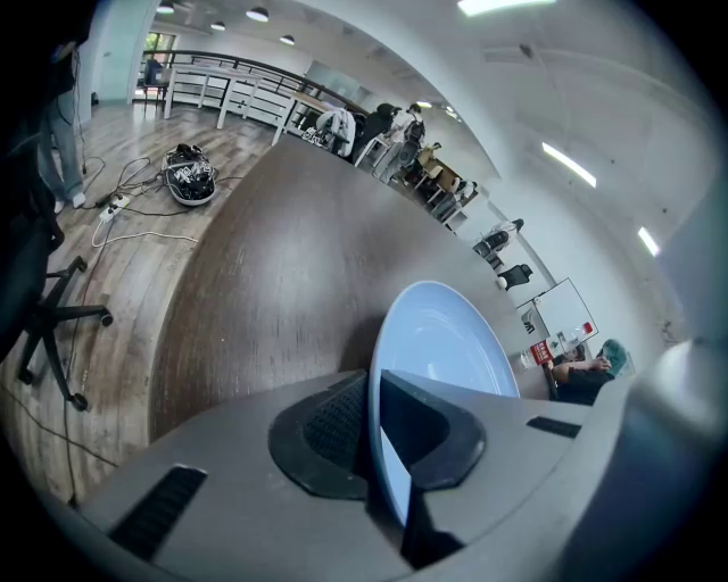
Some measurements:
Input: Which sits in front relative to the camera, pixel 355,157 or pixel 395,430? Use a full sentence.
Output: Weighing pixel 355,157 against pixel 395,430 for camera distance, the nearer is pixel 395,430.
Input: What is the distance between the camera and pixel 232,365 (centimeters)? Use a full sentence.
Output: From where the picture was taken, pixel 232,365 is about 7.6 centimeters away.
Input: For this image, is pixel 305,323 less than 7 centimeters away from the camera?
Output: No.
